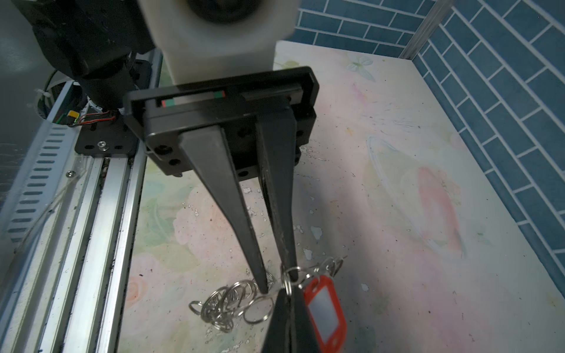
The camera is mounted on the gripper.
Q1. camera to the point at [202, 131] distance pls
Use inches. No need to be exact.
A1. Its depth is about 4 in.

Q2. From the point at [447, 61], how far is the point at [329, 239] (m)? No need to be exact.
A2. About 0.63 m, straight-line.

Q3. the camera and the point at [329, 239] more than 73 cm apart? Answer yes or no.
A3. No.

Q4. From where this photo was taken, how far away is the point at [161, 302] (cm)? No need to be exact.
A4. It's 23 cm away.

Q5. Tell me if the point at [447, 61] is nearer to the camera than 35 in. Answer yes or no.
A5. Yes.

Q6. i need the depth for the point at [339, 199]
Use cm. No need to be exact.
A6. It's 35 cm away.

